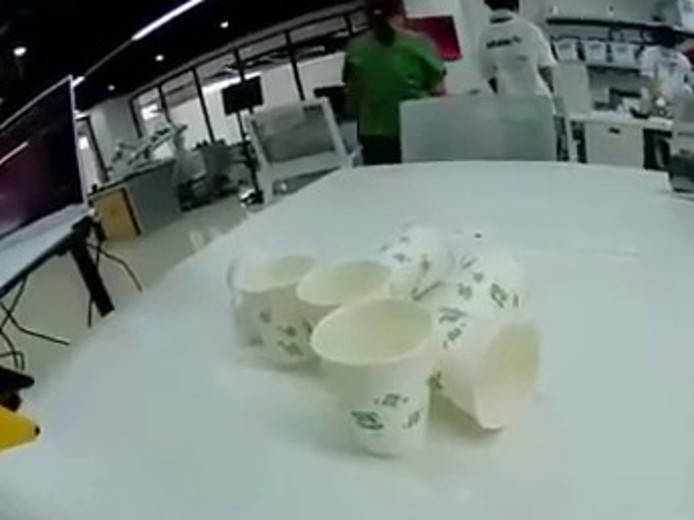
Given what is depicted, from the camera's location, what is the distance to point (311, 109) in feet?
6.366

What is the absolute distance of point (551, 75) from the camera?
6.682 feet

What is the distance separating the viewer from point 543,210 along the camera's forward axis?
658 mm

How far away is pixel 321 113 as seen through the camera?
1946 mm

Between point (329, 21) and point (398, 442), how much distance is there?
5.837 m

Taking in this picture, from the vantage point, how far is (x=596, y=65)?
12.774ft

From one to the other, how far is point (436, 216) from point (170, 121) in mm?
5316

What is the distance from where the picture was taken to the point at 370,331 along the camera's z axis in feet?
0.891

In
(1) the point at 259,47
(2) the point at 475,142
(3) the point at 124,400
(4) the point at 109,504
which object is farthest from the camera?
(1) the point at 259,47

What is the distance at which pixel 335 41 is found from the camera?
515.5 cm

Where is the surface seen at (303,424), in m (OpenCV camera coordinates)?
(-0.032, 0.121, 0.296)

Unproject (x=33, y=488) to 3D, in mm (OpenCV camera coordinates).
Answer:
(-282, 189, 260)

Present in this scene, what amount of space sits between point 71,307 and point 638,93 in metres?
6.106

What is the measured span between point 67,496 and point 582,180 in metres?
1.009

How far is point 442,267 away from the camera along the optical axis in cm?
44.0

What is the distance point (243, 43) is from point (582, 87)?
4.438 meters

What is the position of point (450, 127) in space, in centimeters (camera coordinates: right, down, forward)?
(28.9, -38.0, 113.5)

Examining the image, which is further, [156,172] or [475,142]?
[156,172]

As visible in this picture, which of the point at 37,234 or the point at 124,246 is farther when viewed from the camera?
the point at 124,246

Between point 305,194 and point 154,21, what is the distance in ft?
13.364

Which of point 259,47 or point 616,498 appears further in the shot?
point 259,47

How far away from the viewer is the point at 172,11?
359.4 cm

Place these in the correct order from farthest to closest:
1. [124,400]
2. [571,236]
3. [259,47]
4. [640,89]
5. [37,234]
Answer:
[259,47] → [640,89] → [37,234] → [571,236] → [124,400]
